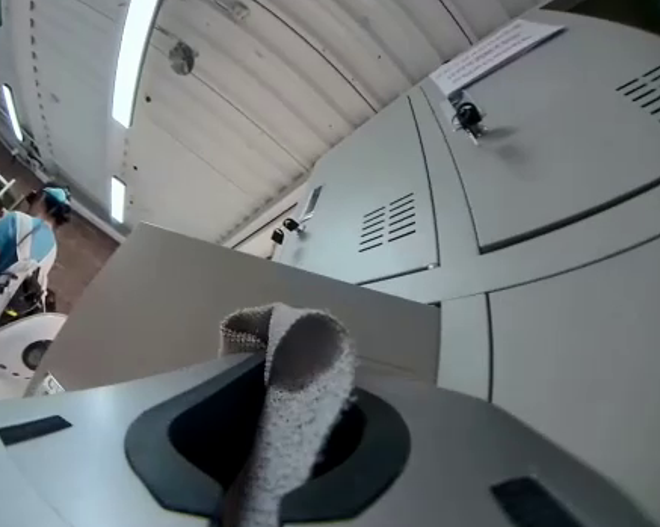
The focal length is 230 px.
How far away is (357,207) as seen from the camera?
1.008ft

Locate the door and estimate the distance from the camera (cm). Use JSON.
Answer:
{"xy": [192, 301], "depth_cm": 12.4}

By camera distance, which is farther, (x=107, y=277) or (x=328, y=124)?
(x=328, y=124)

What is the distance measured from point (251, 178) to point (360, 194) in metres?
2.04

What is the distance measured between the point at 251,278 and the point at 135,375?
9.2cm

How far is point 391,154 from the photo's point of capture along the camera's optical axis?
1.048 ft

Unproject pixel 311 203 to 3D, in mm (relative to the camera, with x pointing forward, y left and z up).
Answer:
(439, 34, 119)

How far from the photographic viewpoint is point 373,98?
1.34 metres

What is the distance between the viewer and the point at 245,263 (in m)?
0.14

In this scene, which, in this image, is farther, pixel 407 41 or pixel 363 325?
pixel 407 41

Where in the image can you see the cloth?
[290,414]

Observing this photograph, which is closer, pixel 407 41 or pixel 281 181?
pixel 407 41

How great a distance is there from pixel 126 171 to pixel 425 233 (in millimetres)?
3552

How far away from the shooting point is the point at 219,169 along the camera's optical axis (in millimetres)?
1981

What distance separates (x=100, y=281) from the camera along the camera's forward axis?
111 mm

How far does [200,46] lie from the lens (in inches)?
40.37

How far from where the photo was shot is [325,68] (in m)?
1.19

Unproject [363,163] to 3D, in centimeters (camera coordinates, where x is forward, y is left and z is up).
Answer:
(37.3, -6.1, 16.8)

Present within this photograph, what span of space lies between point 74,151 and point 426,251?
451.2 centimetres
